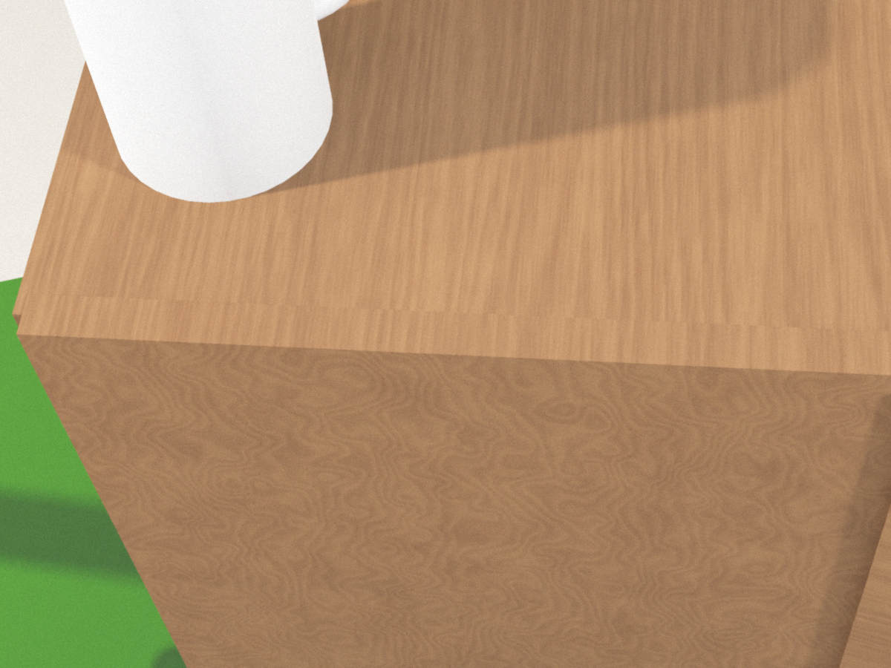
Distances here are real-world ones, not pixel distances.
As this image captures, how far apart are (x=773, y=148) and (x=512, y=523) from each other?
16.2 cm

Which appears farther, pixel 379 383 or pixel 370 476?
pixel 370 476

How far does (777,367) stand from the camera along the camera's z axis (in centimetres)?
50.6

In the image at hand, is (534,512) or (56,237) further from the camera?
(534,512)

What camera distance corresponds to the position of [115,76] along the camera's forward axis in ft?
1.690

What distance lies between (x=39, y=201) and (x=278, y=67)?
6.443 ft

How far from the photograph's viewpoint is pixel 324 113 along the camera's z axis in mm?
562

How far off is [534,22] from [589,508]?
0.170m

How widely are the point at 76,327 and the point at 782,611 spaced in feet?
0.950

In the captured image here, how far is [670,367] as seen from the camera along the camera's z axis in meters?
0.511

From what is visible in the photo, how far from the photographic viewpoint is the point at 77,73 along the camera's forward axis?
100.06 inches

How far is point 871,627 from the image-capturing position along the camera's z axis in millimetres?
632

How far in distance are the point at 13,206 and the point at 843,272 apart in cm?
202.9

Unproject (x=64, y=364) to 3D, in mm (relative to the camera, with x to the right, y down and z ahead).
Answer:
(-122, 10, 545)

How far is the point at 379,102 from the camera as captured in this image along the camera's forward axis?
576mm

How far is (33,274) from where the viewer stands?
0.546 metres

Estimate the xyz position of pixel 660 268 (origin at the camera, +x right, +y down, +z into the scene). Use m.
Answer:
(0.067, -0.020, 0.530)

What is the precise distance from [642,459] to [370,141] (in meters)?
0.139

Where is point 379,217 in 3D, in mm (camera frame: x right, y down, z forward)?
(-21, -38, 549)

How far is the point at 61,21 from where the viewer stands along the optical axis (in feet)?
8.545
